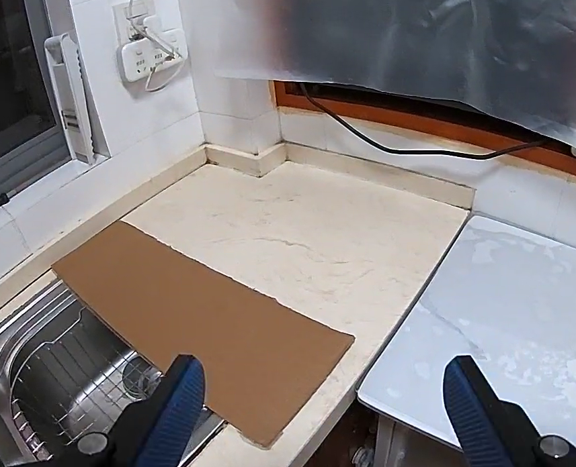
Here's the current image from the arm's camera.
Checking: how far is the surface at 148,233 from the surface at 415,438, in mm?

Around 518mm.

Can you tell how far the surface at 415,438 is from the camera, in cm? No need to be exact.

Around 44cm.

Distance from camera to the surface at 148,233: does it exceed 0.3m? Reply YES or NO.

YES.

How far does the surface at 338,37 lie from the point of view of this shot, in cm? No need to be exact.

Around 54cm.

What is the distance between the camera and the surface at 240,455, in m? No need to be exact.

Around 0.35m.

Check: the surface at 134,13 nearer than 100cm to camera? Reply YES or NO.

YES.

